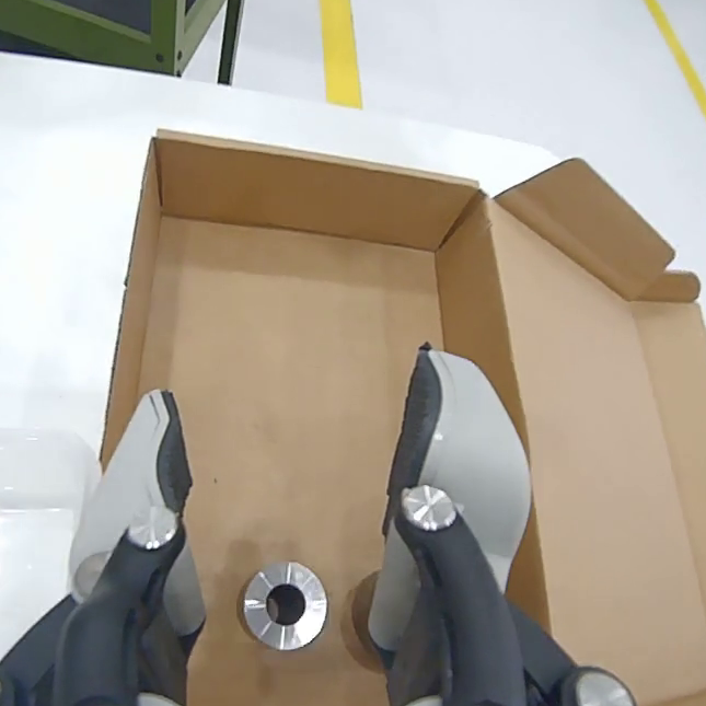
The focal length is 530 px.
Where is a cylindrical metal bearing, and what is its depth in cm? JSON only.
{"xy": [286, 601], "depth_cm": 26.4}
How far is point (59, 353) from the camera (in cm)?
31.6
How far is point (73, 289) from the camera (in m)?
0.333
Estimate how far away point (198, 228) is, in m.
0.362
